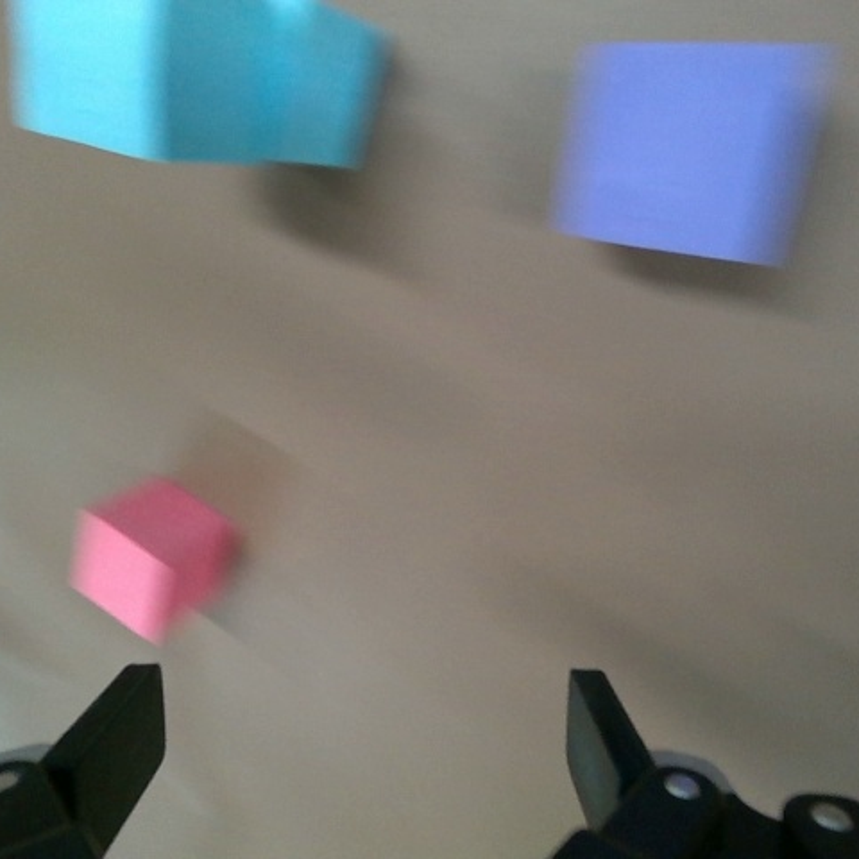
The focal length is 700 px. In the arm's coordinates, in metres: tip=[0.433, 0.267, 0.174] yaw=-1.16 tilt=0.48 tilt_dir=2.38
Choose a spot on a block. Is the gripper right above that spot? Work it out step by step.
Block: pixel (689, 144)
Going straight down, the gripper lands at: (561, 454)
Error right in the picture ~ 0.049 m
Error up in the picture ~ 0.127 m
Picture right, in the arm's axes = (cos(yaw), sin(yaw)) = (cos(-1.16), sin(-1.16)) = (0.399, -0.917)
Picture up, in the arm's axes = (-sin(yaw), cos(yaw)) = (0.917, 0.399)
Move = error right * picture right + error up * picture up = 0.049 * (0.399, -0.917) + 0.127 * (0.917, 0.399) = (0.136, 0.006) m
New position = tip + move = (0.433, 0.267) + (0.136, 0.006) = (0.569, 0.273) m
Distance to move = sqrt(0.136**2 + 0.006**2) = 0.136 m
Lined up (within 0.02 m)? 0.136 >= 0.02, so no
